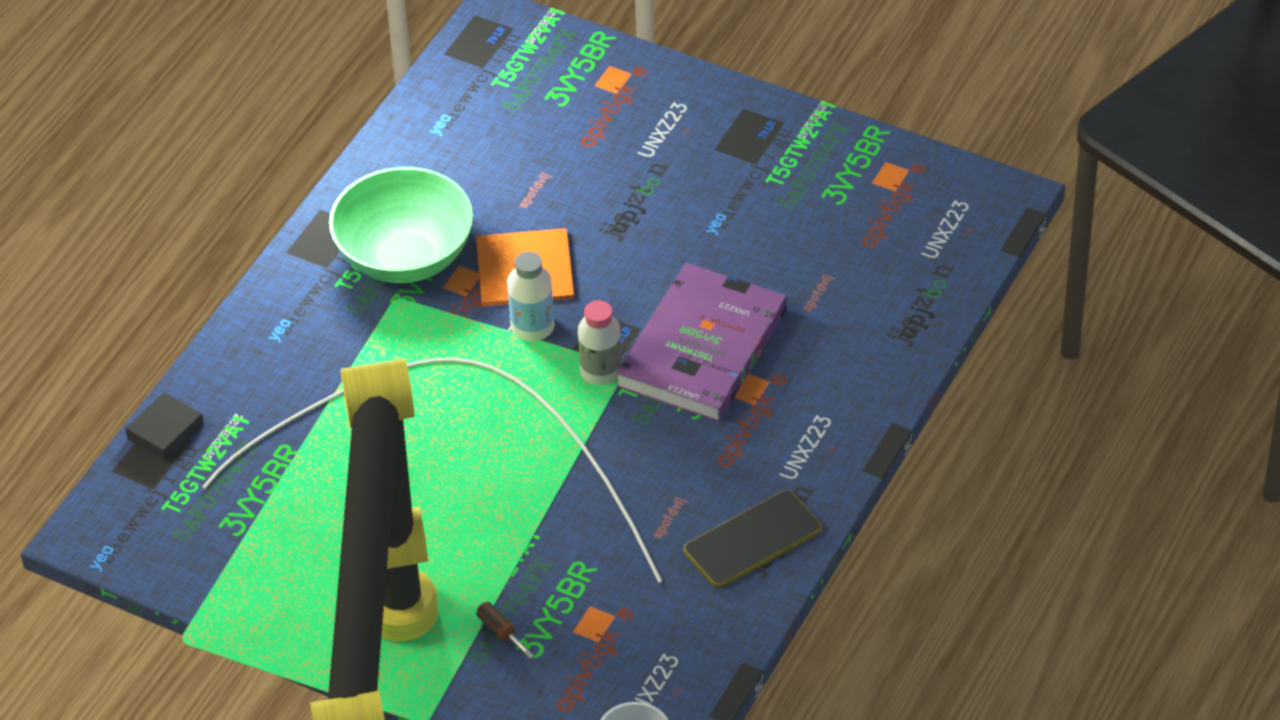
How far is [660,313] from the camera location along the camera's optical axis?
4136 mm

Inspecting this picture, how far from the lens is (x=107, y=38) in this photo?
5.870 metres

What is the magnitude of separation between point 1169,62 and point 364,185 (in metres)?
1.383

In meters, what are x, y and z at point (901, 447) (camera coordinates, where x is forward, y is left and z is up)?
(4.030, -0.286, -0.096)

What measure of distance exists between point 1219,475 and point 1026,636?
40.4 cm

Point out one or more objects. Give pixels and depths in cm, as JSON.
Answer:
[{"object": "phone", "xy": [752, 539], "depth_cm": 393.8}, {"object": "bowl", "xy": [401, 224], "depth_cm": 426.2}]

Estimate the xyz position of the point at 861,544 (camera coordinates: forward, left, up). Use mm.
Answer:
(5150, -309, -258)

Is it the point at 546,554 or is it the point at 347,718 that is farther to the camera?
the point at 546,554

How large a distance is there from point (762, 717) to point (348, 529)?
1585 millimetres

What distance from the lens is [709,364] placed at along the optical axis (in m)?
4.084

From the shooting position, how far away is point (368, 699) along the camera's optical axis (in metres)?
3.351

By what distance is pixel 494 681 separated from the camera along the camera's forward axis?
12.572 feet

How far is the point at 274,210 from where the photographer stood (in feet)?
18.401

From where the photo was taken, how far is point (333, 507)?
3991 mm

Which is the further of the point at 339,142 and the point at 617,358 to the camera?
the point at 339,142

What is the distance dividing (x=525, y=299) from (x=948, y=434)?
1327 mm

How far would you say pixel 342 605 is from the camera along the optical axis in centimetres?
342.0
